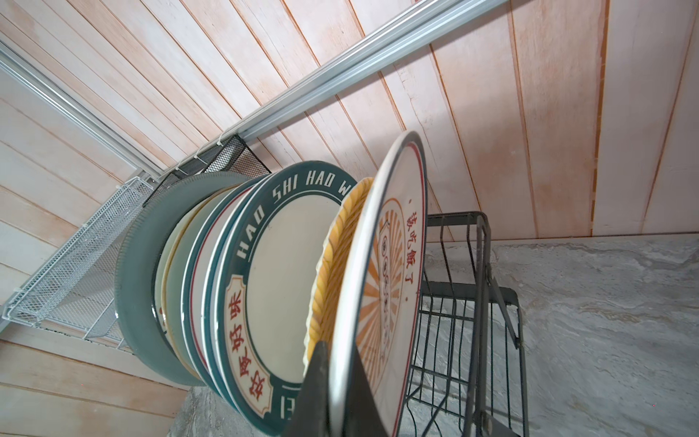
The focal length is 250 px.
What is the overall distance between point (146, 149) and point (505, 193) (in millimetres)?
851

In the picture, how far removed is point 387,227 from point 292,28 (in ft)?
1.027

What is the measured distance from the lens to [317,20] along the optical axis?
30.3 centimetres

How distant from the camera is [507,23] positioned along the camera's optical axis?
244 millimetres

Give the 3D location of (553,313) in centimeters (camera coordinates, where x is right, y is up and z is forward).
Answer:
(31.1, -13.0, 34.2)

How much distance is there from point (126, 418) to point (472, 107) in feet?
3.351

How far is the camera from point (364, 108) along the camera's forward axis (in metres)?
0.369

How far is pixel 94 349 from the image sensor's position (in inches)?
24.18

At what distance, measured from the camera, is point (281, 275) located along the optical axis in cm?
18.8

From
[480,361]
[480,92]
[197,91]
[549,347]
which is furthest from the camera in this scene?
[197,91]

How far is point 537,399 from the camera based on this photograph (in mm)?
304

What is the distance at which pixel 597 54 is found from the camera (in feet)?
0.781

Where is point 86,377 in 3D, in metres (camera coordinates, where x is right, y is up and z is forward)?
(-0.602, -0.376, 0.599)

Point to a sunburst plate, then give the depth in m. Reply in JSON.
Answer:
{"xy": [393, 265], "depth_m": 0.152}

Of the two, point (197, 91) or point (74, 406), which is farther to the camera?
point (74, 406)

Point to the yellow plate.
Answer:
[337, 242]

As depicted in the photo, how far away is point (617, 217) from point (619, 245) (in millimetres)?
38

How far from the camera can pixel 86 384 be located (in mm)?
598

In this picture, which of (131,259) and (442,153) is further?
(442,153)
